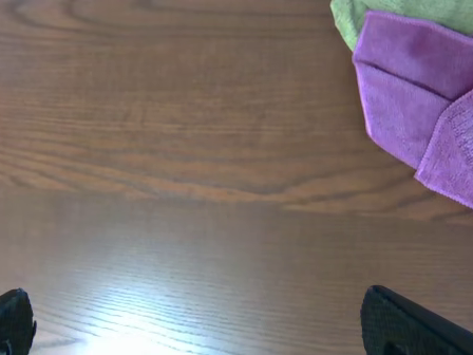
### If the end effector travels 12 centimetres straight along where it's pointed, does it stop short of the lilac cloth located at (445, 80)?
yes

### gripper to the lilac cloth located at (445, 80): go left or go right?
right

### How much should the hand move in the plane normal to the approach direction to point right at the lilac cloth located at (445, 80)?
23.9 centimetres right and 3.1 centimetres up

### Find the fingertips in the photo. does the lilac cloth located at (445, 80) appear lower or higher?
higher

